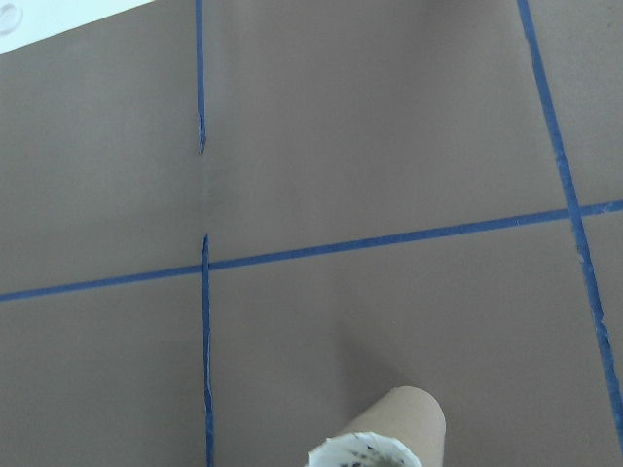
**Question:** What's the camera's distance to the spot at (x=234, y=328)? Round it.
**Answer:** approximately 52 centimetres

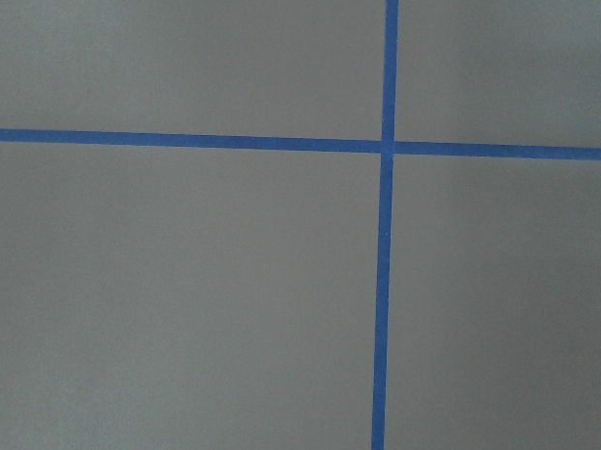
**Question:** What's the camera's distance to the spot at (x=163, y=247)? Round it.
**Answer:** approximately 36 centimetres

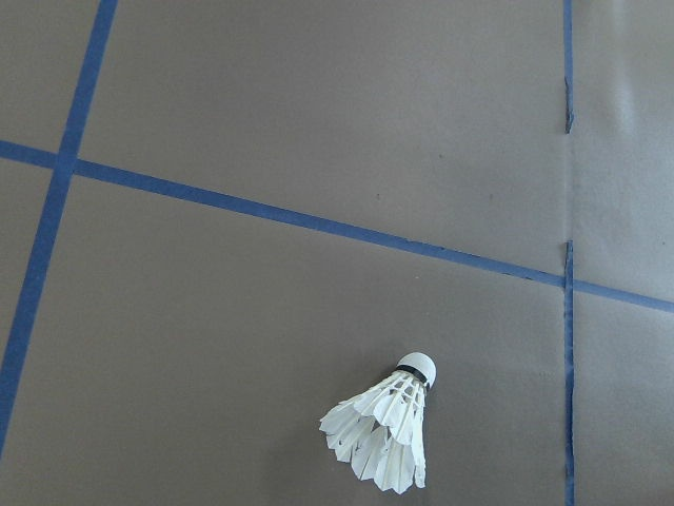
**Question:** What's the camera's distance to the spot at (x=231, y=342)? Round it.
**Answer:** approximately 30 centimetres

